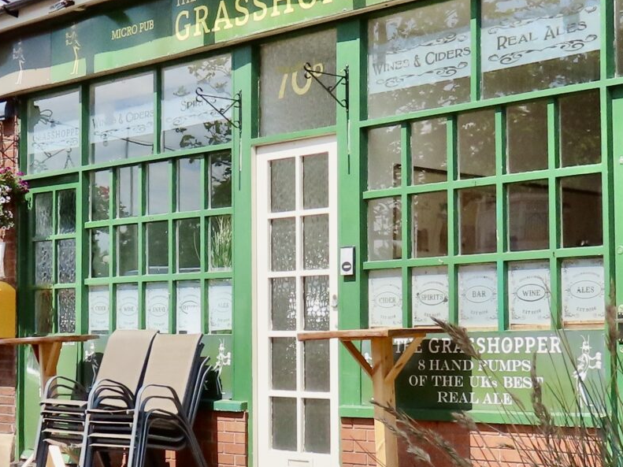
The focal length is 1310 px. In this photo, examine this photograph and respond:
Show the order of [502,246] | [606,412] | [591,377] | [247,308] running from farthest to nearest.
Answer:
[247,308]
[502,246]
[591,377]
[606,412]

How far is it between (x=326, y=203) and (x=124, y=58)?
2.26 m

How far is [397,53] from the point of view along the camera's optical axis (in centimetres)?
802

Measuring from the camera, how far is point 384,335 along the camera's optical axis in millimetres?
7086

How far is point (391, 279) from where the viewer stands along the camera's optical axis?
790cm

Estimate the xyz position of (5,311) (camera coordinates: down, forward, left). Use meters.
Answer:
(0.63, 10.53, 2.49)

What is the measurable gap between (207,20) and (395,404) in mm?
3151

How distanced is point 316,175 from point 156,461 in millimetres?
2324

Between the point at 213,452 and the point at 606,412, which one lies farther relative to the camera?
the point at 213,452

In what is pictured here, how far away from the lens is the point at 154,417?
857cm

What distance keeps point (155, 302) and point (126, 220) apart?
69 centimetres

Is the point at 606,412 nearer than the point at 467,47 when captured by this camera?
Yes

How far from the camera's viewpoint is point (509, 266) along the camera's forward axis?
286 inches

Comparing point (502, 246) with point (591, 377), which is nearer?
point (591, 377)

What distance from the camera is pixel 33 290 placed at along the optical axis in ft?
34.7

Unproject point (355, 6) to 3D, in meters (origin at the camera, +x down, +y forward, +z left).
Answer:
(-1.39, 8.13, -0.26)

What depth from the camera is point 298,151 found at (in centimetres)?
850

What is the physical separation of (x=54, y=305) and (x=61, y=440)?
1786 millimetres

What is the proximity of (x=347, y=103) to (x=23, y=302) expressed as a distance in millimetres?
3825

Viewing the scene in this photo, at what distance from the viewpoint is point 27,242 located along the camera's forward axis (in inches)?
421

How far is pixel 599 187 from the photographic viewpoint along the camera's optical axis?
269 inches

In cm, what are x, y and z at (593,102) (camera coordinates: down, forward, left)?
(-67, 693, -145)

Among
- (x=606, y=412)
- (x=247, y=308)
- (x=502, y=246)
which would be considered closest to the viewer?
(x=606, y=412)
